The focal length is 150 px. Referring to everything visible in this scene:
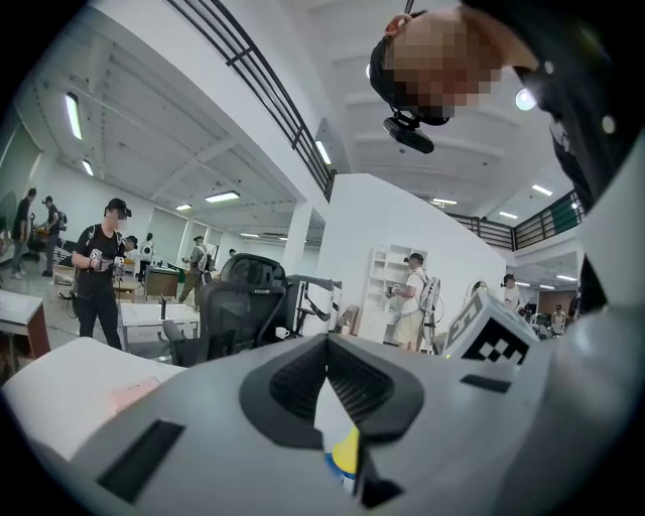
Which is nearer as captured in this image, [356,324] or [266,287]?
[266,287]

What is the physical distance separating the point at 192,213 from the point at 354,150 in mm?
6067

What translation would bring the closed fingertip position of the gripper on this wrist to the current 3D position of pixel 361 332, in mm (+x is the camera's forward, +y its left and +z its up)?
(1958, -577, -1018)

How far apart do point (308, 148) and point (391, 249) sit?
95.43 inches

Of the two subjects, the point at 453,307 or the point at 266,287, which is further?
the point at 453,307

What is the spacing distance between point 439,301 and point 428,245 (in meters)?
1.041

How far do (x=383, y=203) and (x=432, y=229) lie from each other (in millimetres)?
1103

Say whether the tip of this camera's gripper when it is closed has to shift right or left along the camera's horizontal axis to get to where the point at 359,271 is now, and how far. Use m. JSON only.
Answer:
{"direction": "right", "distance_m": 0.700}

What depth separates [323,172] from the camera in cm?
323.0

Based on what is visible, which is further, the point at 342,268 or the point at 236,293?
the point at 342,268

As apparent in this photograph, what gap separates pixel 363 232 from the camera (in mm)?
2921

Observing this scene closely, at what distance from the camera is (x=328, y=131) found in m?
4.204

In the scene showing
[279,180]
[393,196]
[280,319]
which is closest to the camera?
[280,319]

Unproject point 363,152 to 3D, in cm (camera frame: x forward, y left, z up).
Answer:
(495.1, -158.6, 406.1)

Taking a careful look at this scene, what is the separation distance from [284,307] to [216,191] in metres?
3.242

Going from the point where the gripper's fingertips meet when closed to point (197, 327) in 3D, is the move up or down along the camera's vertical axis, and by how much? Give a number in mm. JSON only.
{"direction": "down", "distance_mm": 594}

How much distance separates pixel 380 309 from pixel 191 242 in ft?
20.293

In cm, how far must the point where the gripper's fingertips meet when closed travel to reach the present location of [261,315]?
84.8

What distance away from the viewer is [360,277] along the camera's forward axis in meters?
2.755

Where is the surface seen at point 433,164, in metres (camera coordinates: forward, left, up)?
(4.399, -4.242, 3.586)

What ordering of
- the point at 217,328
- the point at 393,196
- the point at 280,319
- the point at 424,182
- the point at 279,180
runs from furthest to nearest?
1. the point at 424,182
2. the point at 393,196
3. the point at 279,180
4. the point at 280,319
5. the point at 217,328

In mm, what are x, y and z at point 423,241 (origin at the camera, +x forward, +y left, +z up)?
(2478, -1885, 334)

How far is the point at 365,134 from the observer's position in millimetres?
4225

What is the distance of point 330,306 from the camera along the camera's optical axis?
1873 millimetres

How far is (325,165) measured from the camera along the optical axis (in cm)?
323.7

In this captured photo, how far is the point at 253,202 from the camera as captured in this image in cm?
342.7

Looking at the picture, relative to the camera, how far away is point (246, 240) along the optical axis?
545.3cm
